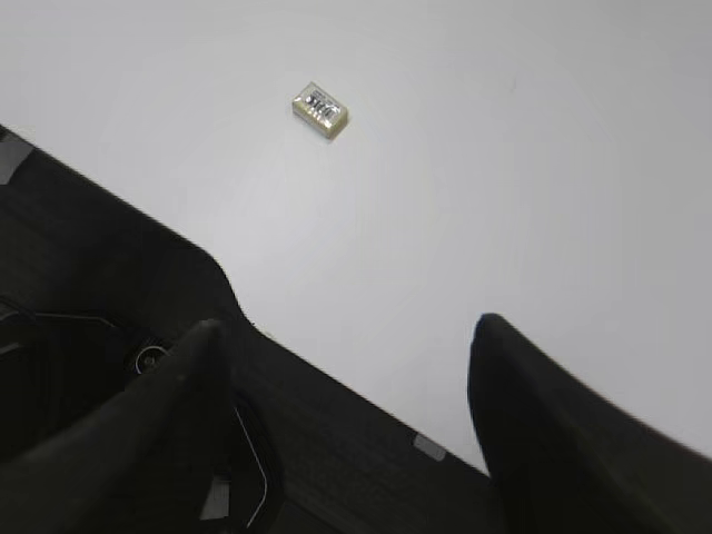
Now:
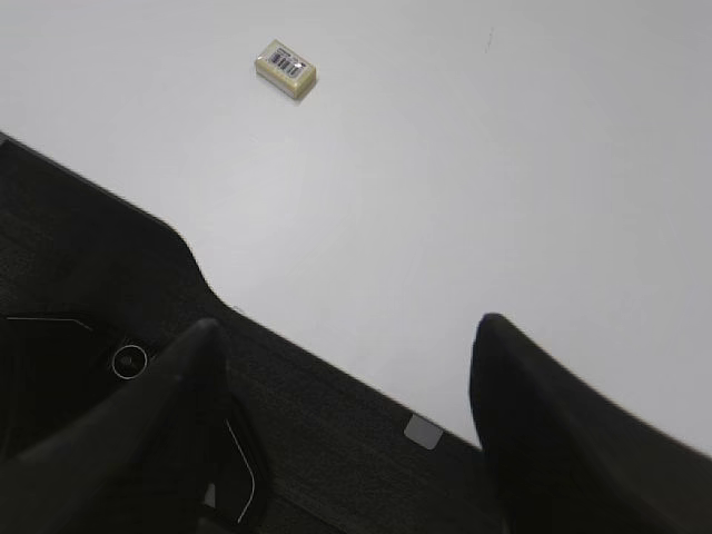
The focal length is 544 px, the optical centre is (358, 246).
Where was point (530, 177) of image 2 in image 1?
[544, 220]
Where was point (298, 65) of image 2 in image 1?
[332, 107]
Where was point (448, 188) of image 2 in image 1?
[467, 228]
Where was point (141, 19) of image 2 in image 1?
[189, 58]
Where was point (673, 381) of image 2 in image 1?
[671, 420]
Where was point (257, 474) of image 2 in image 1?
[269, 476]
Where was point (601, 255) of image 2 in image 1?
[608, 297]
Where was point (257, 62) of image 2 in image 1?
[294, 103]
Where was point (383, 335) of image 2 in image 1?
[400, 364]
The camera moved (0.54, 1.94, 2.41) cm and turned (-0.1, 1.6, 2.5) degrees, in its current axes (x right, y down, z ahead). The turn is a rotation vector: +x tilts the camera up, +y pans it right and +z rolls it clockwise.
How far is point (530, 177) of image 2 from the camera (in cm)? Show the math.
Match in image 1: (544, 220)
Lens distortion: small
Without the rotation = (544, 220) rotated by (0.1, -1.6, -2.5) degrees = (526, 212)
Shift in y = 212 - 177 = 35 px
Pixels from centre = 212 - 246 = -34 px
Depth = (focal length * move down - pixels from centre * move ahead) / shift = (544 * 1.94 - (-34) * 2.41) / 35 = (1055.36 - (-81.94)) / 35 = 1137.3 / 35 = 32.5 cm
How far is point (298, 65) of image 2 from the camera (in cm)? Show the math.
Match in image 1: (332, 107)
Lens distortion: small
Without the rotation = (332, 107) rotated by (0.1, -1.6, -2.5) degrees = (311, 107)
Shift in y = 107 - 65 = 42 px
Pixels from centre = 107 - 246 = -139 px
Depth = (focal length * move down - pixels from centre * move ahead) / shift = (544 * 1.94 - (-139) * 2.41) / 42 = (1055.36 - (-334.99)) / 42 = 1390.35 / 42 = 33.1 cm
